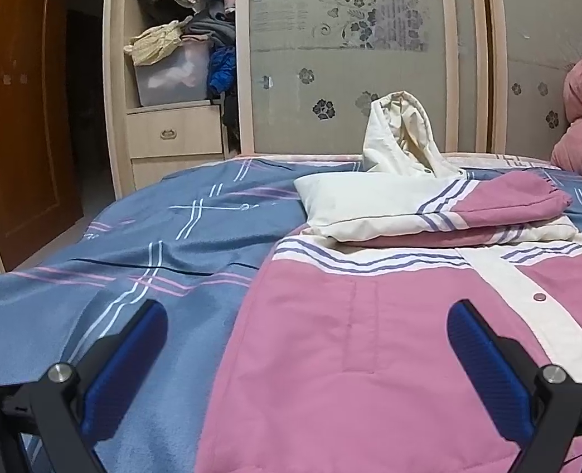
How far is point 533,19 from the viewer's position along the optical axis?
3.006ft

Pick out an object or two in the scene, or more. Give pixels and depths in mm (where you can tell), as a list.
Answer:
- blue bedspread (94, 273): 384 mm
- cream hood (403, 134)

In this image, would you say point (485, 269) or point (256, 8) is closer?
point (485, 269)

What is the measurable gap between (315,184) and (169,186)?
39.6 centimetres

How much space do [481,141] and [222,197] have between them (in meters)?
1.08

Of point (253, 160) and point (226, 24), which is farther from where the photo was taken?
point (226, 24)

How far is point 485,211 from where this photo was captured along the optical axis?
1.386ft

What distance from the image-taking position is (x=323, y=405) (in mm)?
198

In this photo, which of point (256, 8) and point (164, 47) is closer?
point (256, 8)

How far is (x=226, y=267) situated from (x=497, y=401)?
341mm

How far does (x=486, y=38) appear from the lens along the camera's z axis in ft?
3.31

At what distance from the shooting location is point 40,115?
1.59 meters

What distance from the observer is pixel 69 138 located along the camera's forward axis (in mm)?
1941

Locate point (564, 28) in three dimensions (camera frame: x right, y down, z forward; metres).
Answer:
(1.170, -0.855, 0.900)

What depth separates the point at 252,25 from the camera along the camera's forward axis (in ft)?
3.48

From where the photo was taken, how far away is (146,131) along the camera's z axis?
4.294 ft

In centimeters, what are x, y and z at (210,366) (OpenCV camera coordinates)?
(-6.1, 9.8, 24.1)

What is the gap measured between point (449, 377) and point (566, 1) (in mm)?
1658
